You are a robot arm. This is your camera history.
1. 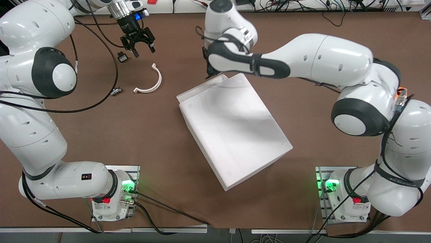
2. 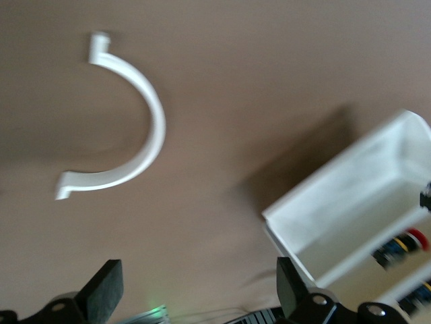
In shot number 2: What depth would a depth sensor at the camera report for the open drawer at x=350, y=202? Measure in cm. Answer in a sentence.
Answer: The open drawer at x=350, y=202 lies at roughly 47.2 cm from the camera.
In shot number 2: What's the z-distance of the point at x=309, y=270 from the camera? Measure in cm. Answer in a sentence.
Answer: The depth of the point at x=309, y=270 is 44.5 cm.
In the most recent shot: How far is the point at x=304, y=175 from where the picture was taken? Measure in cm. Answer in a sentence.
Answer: The depth of the point at x=304, y=175 is 49.2 cm.
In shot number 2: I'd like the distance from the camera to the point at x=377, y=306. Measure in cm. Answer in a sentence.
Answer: From the lens, the point at x=377, y=306 is about 9.5 cm away.
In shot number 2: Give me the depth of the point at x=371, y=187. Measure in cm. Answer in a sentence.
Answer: In camera coordinates, the point at x=371, y=187 has a depth of 46.9 cm.
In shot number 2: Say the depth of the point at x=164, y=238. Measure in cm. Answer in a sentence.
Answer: The distance between the lens and the point at x=164, y=238 is 45.1 cm.
